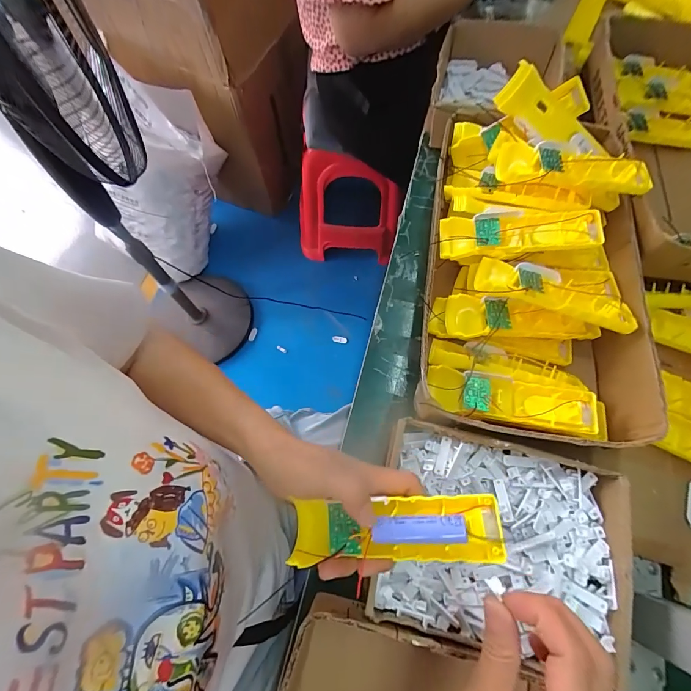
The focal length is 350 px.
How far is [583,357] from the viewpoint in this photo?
0.409 meters

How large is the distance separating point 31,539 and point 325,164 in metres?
1.030

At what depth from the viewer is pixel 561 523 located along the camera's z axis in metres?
0.317

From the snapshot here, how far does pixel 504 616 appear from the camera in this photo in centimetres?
21.0

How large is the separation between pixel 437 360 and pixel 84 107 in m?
0.593

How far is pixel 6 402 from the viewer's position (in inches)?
6.38

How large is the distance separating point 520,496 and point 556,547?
0.158 feet

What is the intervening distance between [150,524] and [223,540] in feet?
0.251

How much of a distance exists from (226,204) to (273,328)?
1.930 ft

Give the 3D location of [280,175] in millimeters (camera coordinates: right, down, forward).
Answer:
(-247, -658, 1331)

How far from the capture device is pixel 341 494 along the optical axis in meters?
0.239

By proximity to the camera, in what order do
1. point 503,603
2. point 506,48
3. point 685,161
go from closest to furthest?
point 503,603, point 685,161, point 506,48

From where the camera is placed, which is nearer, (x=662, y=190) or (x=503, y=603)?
(x=503, y=603)

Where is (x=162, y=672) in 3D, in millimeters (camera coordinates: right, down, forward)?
(-102, 182, 197)

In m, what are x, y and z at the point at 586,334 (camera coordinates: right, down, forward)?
(0.266, -0.012, 0.373)

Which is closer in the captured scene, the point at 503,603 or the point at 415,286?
the point at 503,603

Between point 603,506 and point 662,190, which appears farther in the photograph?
point 662,190

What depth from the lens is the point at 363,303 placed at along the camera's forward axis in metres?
1.338

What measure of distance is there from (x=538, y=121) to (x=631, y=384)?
0.323m

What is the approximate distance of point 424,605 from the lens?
0.290 m

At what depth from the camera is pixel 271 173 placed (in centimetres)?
132.4

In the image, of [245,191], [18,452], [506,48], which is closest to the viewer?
[18,452]

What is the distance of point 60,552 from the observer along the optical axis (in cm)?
17.3
